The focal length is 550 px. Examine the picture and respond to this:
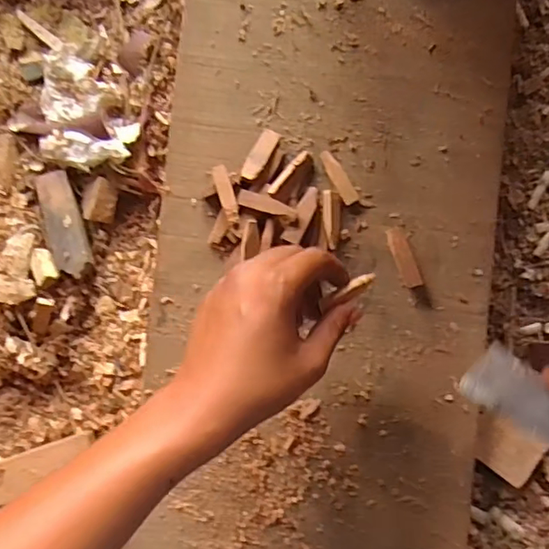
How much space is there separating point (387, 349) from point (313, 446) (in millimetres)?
99

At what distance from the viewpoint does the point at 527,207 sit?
1.608ft

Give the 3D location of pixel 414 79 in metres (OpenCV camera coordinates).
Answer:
(0.116, -0.162, 0.452)

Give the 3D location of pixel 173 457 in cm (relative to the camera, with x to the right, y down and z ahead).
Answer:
(-5.4, 9.8, 29.6)

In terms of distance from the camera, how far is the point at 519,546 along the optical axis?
0.489 metres

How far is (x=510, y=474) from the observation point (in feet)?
1.548

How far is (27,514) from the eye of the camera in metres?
0.276

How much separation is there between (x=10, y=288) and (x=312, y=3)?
34.3 cm

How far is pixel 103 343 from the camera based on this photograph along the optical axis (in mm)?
470

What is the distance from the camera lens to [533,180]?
49.1 centimetres

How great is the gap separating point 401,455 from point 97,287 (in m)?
0.292

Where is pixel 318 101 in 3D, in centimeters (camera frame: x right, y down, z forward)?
(3.6, -14.3, 45.1)

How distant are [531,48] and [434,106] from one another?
11.8 cm

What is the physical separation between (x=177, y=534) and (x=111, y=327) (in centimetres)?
17.6

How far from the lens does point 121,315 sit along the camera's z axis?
1.560 feet

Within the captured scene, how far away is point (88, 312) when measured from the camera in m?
0.475

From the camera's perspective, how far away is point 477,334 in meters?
0.448

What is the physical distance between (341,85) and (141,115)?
0.169 m
